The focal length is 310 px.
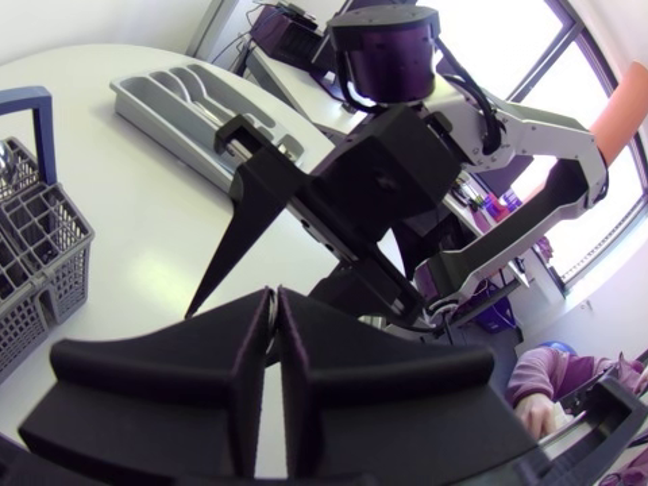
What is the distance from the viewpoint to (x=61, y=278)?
0.170 metres

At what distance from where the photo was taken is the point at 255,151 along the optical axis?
6.48 inches

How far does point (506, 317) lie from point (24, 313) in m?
3.169

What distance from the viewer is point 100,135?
1.200 feet

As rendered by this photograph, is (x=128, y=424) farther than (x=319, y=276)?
No

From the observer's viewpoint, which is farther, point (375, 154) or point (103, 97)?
point (103, 97)

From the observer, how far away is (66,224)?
165 millimetres

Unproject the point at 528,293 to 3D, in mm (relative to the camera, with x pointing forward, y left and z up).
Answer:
(2799, -2277, -586)

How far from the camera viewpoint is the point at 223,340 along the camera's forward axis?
0.055 metres

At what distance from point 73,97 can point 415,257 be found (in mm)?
2198

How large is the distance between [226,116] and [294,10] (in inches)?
34.14

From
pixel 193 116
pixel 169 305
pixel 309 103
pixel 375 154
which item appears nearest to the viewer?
pixel 375 154

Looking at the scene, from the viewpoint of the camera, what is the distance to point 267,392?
0.323 meters

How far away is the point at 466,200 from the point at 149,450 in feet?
5.780

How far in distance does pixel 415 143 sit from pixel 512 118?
13.8 cm

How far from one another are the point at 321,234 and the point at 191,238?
0.893ft

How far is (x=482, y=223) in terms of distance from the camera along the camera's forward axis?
157.7 cm

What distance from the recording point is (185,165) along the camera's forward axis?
453mm

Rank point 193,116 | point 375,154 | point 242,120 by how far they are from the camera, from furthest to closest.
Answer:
point 193,116 → point 242,120 → point 375,154

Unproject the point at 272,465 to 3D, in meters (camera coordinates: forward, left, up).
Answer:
(0.269, 0.045, -0.246)

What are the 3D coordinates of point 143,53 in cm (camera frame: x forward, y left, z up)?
(58.0, 45.2, 49.5)

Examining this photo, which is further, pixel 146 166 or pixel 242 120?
pixel 146 166

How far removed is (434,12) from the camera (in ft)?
0.451
